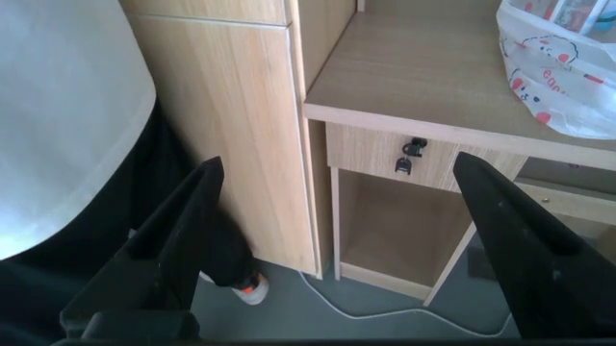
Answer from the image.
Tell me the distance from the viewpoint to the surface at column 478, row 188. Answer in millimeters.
around 113 millimetres
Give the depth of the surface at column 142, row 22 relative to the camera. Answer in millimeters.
around 443 millimetres
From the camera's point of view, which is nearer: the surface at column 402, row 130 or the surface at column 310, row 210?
the surface at column 402, row 130
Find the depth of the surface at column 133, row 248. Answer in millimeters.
around 86 millimetres
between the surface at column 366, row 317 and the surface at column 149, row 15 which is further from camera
the surface at column 366, row 317
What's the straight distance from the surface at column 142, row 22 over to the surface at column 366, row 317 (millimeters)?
around 868 millimetres
